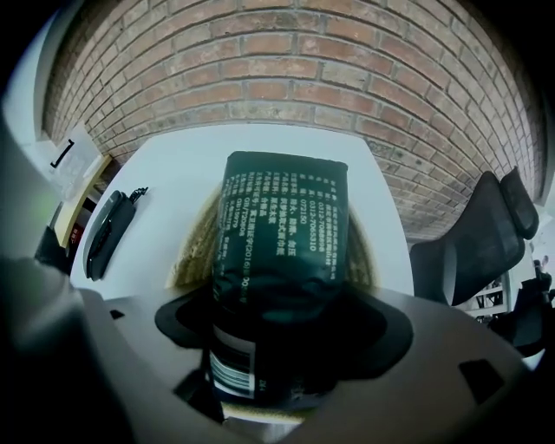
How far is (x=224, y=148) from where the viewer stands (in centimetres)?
27.9

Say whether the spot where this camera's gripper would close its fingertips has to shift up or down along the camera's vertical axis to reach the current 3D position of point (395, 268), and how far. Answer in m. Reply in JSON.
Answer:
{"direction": "down", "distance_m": 0.024}

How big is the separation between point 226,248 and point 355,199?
0.23 m

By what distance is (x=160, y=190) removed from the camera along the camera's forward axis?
0.22 m

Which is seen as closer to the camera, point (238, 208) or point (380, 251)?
point (238, 208)

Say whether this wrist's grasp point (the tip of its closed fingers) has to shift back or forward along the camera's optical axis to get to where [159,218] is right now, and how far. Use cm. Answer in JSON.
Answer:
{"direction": "forward", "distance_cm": 8.1}

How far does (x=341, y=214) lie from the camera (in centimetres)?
8.7

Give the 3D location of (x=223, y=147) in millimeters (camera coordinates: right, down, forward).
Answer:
(-131, -169, 281)

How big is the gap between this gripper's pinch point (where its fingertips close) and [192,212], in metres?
0.17

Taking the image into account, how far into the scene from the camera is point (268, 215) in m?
0.08

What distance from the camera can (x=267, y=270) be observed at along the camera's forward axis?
2.94 inches

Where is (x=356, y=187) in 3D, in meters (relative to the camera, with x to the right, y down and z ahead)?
(0.152, -0.059, 0.228)

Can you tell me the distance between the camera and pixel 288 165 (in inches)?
3.66

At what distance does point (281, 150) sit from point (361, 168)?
18.5 centimetres

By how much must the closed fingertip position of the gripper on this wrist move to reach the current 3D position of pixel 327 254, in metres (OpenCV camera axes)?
(0.039, -0.030, -0.027)

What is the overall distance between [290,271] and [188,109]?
1.726 ft

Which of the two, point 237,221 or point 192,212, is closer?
point 237,221

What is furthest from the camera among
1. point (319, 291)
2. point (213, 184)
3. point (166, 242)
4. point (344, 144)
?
point (344, 144)

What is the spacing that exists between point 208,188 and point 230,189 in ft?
0.53

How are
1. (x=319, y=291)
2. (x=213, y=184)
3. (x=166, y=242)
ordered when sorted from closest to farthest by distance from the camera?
(x=319, y=291) → (x=166, y=242) → (x=213, y=184)

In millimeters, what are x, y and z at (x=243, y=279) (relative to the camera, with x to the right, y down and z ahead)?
(-21, 37, 74)

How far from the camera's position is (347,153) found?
28.1 cm

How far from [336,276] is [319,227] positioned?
3.4cm

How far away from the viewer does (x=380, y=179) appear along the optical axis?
0.24 metres

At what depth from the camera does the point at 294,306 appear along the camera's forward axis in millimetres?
74

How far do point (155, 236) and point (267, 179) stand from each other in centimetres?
22.0

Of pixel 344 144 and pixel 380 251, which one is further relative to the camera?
pixel 344 144
